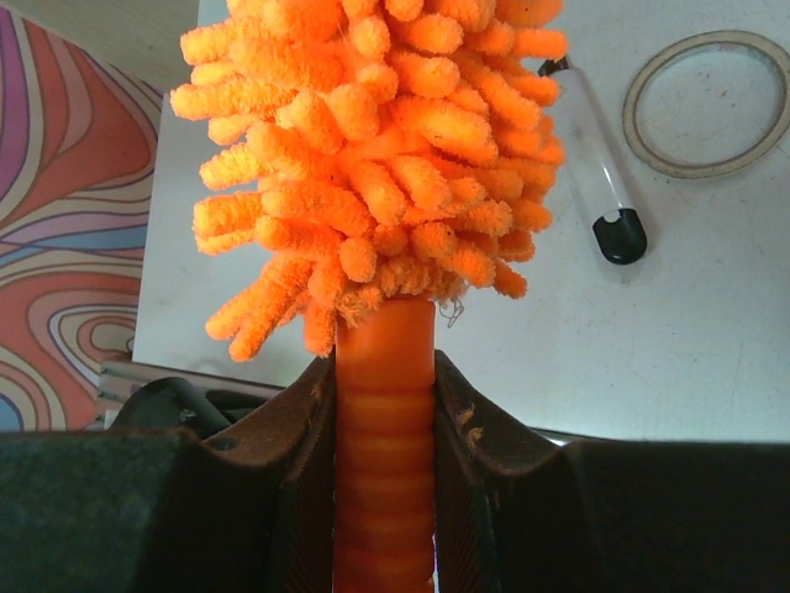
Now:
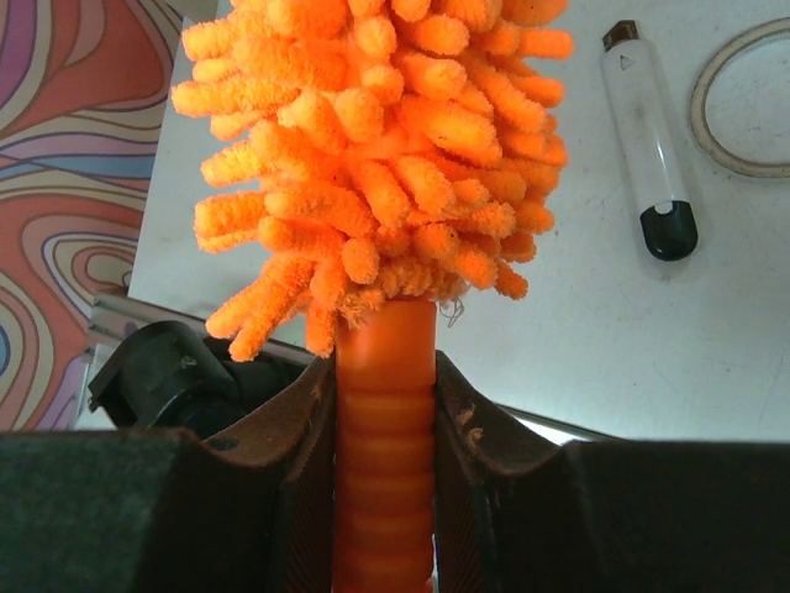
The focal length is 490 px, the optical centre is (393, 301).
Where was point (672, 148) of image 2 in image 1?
[612, 162]
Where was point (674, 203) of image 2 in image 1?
[621, 211]
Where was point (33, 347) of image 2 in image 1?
[46, 421]
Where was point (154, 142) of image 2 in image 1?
[146, 212]
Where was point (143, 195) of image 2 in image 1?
[140, 263]
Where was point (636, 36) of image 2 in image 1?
[566, 66]
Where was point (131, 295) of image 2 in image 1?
[135, 359]
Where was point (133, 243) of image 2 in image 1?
[134, 310]
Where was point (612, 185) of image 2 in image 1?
[565, 202]
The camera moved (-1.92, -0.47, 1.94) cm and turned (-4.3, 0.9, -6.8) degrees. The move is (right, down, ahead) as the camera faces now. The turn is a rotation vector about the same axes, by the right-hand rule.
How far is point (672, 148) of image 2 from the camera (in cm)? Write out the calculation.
In image 1: (612, 162)
Lens distortion: small
With the camera's turn undone = (612, 162) rotated by (4.3, -0.9, 6.8) degrees = (625, 150)
Shift in x = 625 - 672 = -47 px
Pixels from centre = 625 - 393 = 232 px
Depth = (focal length * move right - pixels from centre * move ahead) / shift = (490 * (-1.92) - 232 * 1.94) / (-47) = (-940.8 - 450.08) / (-47) = -1390.88 / (-47) = 29.6 cm
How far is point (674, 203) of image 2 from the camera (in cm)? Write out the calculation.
In image 1: (621, 211)
Lens distortion: small
With the camera's turn undone = (621, 211) rotated by (4.3, -0.9, 6.8) degrees = (626, 201)
Shift in x = 626 - 674 = -48 px
Pixels from centre = 626 - 393 = 233 px
Depth = (focal length * move right - pixels from centre * move ahead) / shift = (490 * (-1.92) - 233 * 1.94) / (-48) = (-940.8 - 452.02) / (-48) = -1392.82 / (-48) = 29.0 cm
